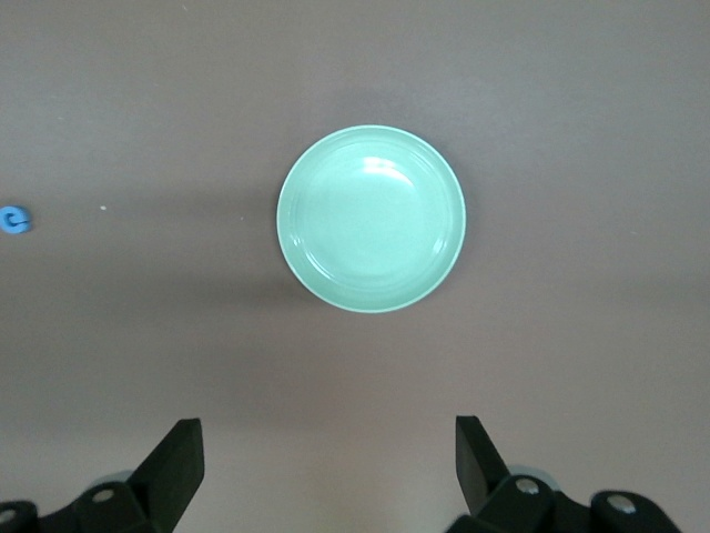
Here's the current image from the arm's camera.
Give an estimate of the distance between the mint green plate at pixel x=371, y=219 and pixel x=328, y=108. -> 12.4 centimeters
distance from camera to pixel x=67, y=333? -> 52.5 centimeters
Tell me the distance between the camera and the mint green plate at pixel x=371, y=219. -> 47.2 centimeters
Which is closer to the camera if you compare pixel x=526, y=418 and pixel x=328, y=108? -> Pixel x=328, y=108
